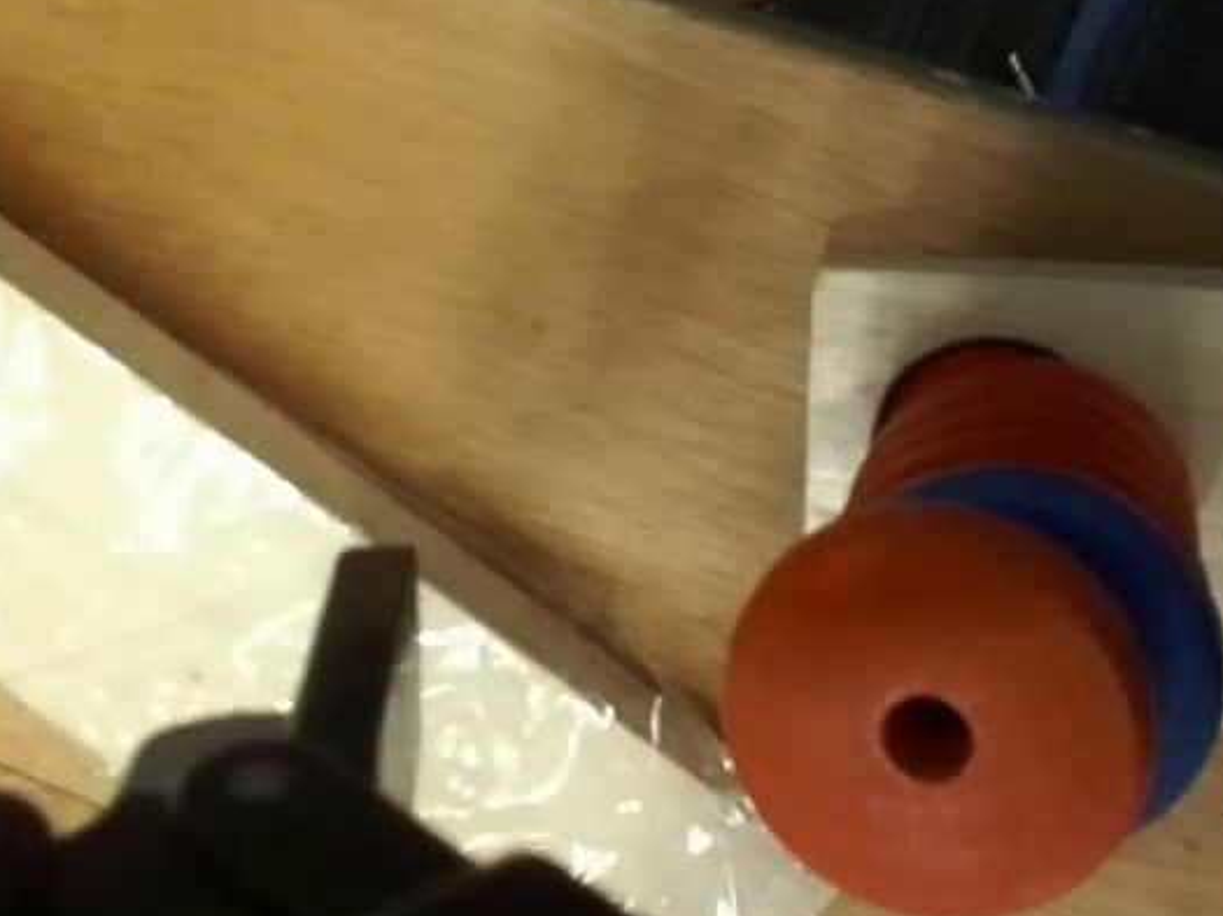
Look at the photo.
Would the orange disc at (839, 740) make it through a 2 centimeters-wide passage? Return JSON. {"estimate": false}
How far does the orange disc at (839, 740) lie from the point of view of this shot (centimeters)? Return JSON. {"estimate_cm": 14.6}
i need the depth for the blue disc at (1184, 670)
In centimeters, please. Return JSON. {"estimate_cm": 15.2}
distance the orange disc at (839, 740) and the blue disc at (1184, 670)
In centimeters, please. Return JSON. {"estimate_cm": 3.3}
